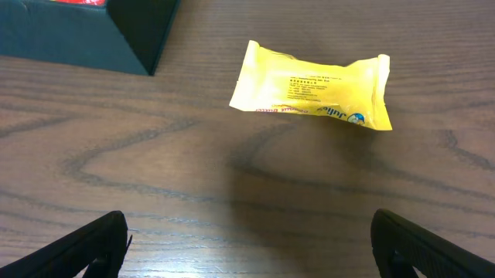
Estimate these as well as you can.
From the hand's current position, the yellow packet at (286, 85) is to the right.
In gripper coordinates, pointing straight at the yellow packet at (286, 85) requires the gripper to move up.
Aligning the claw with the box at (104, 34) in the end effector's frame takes 10.7 centimeters left and 6.4 centimeters up.
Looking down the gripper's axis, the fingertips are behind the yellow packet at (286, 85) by 13.1 centimeters.
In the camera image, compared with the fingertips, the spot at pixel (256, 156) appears higher.
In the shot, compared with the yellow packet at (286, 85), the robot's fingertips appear lower.
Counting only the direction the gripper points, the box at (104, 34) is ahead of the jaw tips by 13.0 centimeters.
